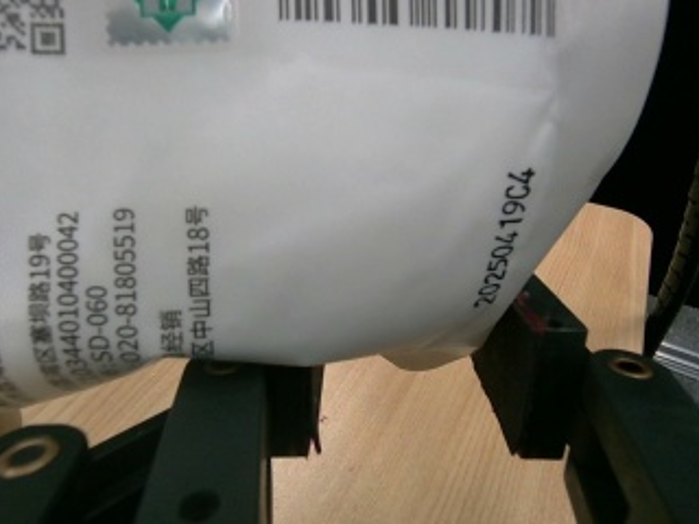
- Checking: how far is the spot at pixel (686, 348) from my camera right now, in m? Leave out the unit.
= 1.083
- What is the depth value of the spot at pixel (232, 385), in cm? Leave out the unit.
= 6.3
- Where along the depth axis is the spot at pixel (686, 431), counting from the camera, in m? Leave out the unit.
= 0.056
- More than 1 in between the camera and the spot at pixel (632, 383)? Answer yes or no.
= Yes
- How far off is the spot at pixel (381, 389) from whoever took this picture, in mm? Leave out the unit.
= 209
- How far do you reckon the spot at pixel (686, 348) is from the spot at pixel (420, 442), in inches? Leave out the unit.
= 46.3
